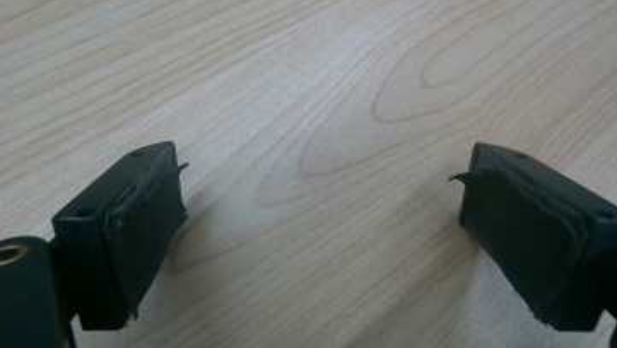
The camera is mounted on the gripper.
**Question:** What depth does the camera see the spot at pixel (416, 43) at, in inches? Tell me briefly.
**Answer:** From the viewpoint of this photo, the spot at pixel (416, 43) is 6.2 inches away.

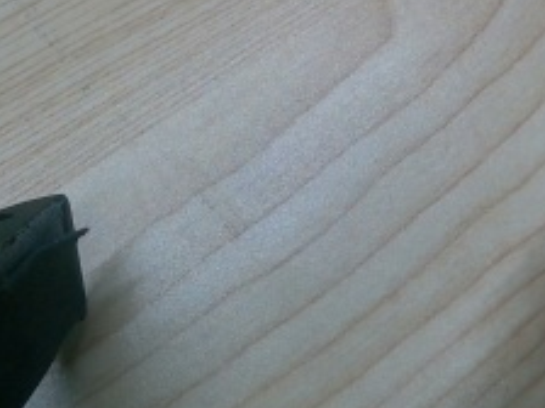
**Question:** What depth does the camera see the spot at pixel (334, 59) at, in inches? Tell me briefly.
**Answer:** From the viewpoint of this photo, the spot at pixel (334, 59) is 4.9 inches away.

